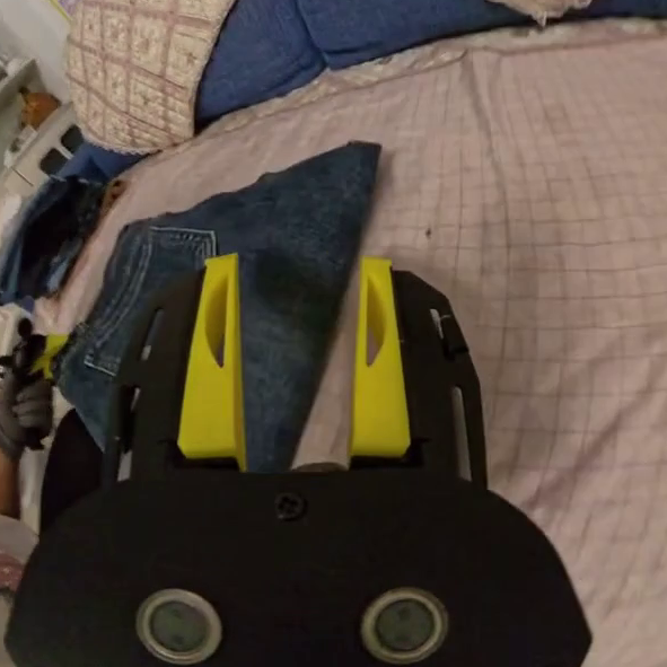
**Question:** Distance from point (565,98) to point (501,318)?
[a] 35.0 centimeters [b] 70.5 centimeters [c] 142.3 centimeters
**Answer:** [a]

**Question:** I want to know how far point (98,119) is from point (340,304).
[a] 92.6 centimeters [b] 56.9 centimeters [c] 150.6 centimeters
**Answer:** [c]

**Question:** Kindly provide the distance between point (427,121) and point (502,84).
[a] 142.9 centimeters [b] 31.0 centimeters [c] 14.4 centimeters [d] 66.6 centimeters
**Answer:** [c]

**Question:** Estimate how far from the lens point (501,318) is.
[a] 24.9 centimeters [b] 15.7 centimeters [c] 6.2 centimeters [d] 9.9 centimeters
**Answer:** [a]

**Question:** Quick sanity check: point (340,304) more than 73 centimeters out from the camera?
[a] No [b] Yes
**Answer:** [a]

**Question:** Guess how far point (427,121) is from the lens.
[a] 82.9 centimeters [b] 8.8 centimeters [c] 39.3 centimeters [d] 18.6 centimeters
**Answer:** [c]

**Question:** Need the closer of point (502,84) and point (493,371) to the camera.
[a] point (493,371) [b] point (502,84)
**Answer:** [a]

